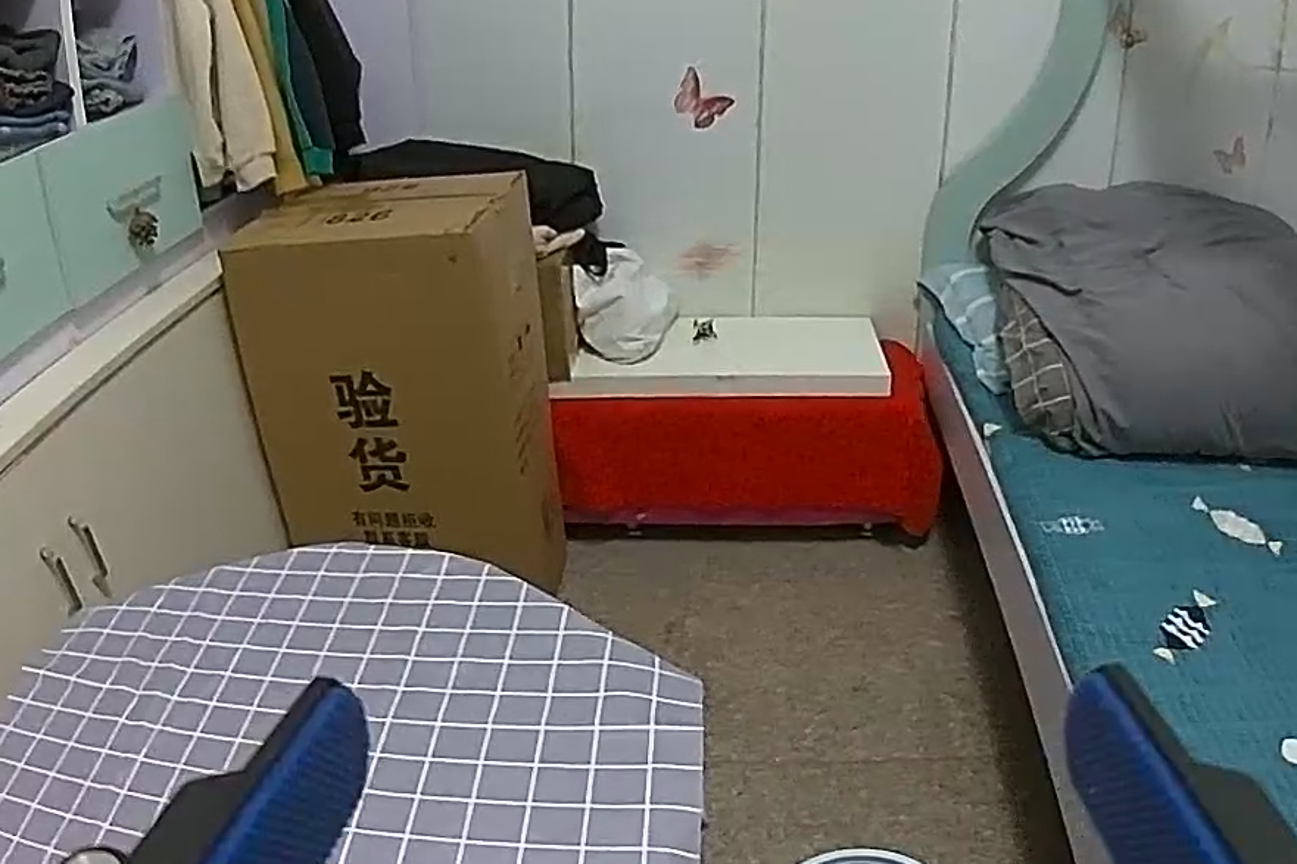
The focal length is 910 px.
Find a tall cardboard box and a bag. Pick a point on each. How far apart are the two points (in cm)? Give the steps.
Tall cardboard box: pixel (382, 308), depth ≈ 127.7 cm
Bag: pixel (627, 308), depth ≈ 182.0 cm
Difference across the image ≈ 32.7 cm
Depth difference = 182.0 − 127.7 = 54.3 cm
Distance = √(difference across the image² + depth difference²) = √(32.7² + 54.3²) = 63.4 cm
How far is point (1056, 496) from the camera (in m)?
1.335
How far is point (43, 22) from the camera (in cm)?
93.4
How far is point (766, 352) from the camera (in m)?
1.879
